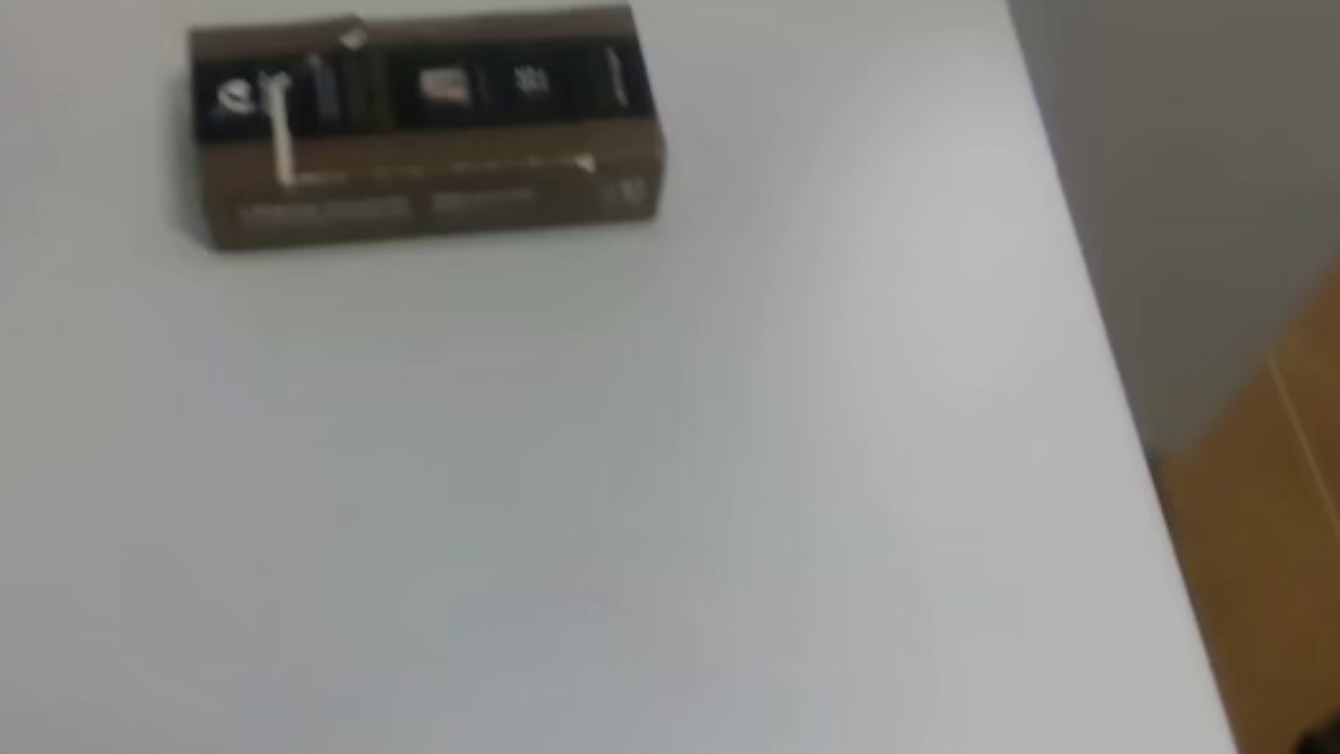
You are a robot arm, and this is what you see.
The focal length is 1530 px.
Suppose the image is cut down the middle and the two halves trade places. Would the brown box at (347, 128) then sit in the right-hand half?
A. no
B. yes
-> B
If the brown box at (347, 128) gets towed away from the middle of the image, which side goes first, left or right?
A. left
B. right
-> A
